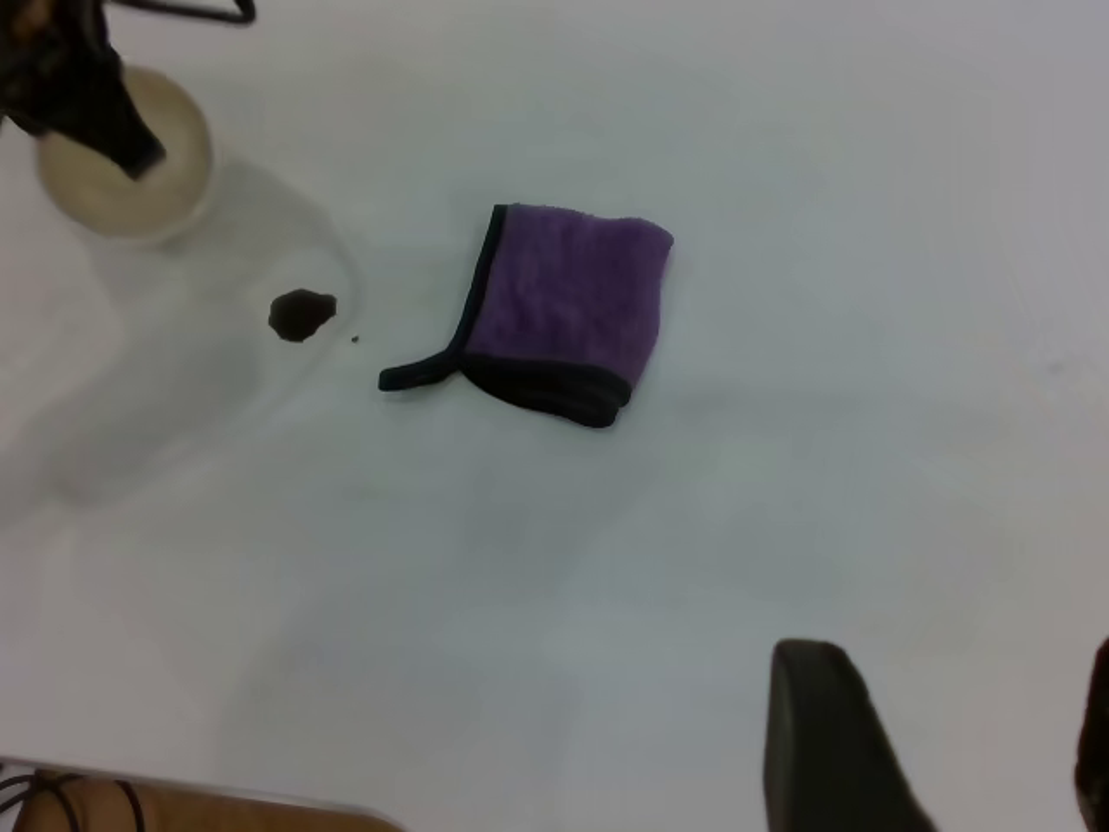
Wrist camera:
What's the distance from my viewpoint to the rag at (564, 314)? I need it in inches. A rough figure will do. Around 23 in.
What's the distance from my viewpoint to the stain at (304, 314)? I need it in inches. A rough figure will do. Around 24 in.
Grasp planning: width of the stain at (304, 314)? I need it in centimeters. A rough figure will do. Around 3 cm.
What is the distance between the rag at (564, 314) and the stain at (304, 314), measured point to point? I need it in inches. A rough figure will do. Around 6 in.
